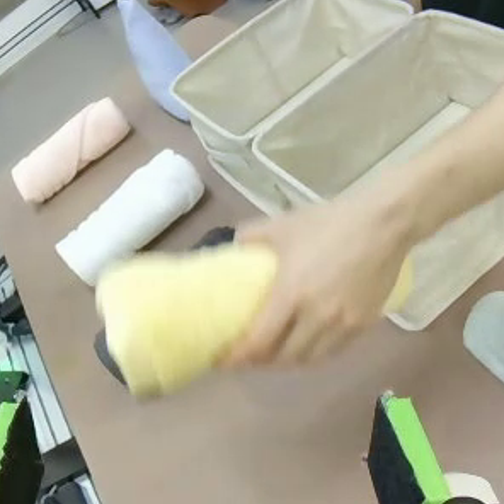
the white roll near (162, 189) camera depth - 0.799 meters
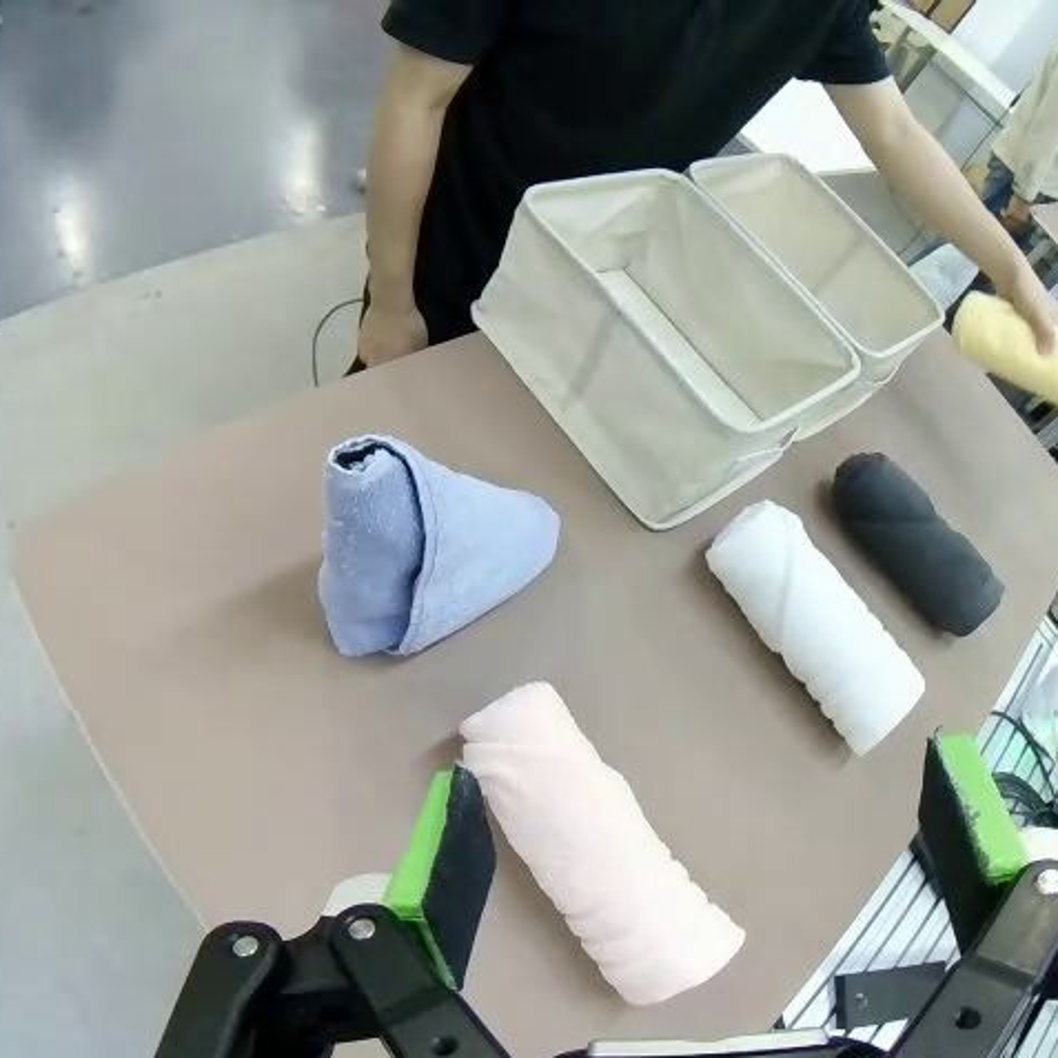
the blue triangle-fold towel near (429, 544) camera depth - 0.426 meters
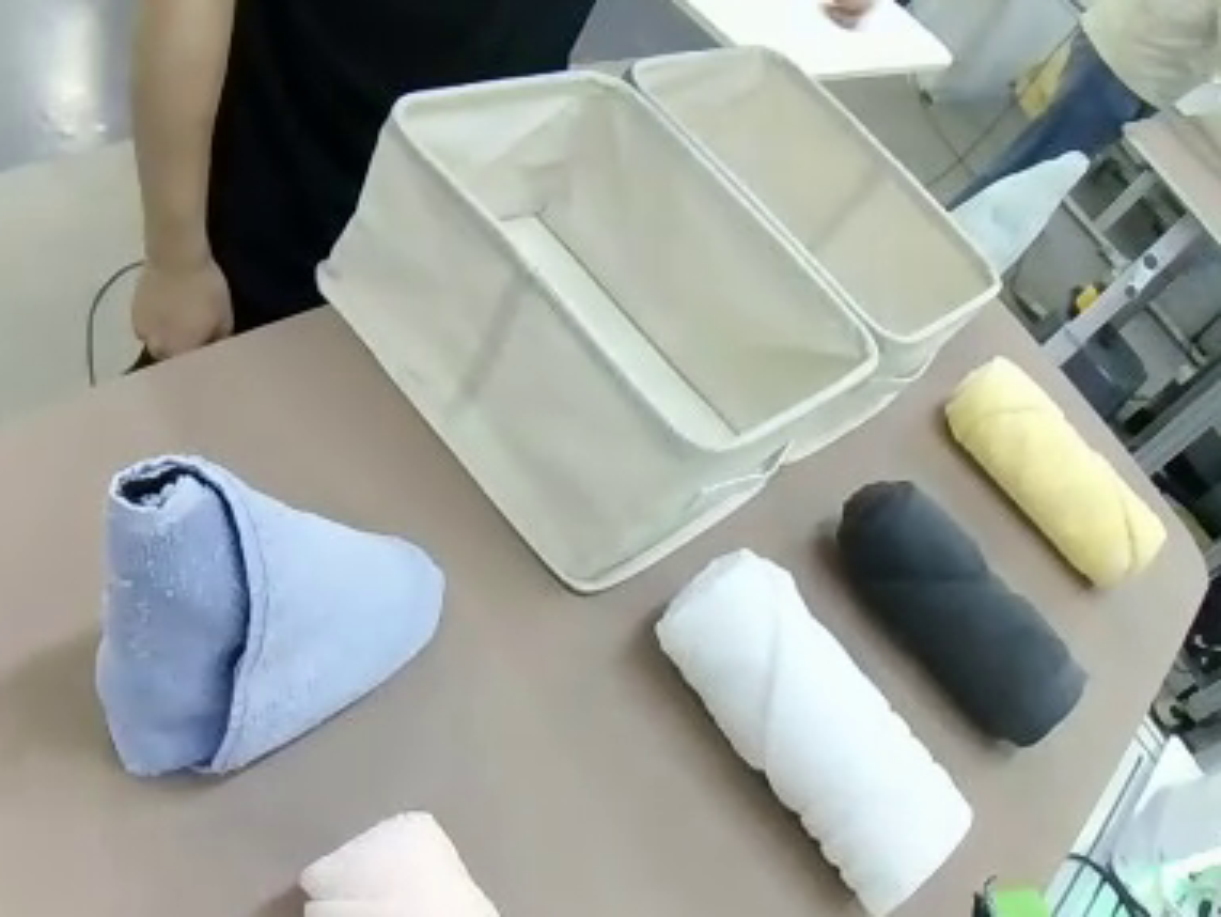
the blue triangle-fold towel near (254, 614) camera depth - 0.426 meters
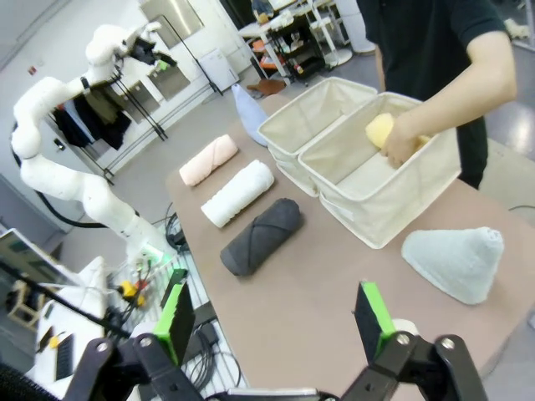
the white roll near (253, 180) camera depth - 0.798 meters
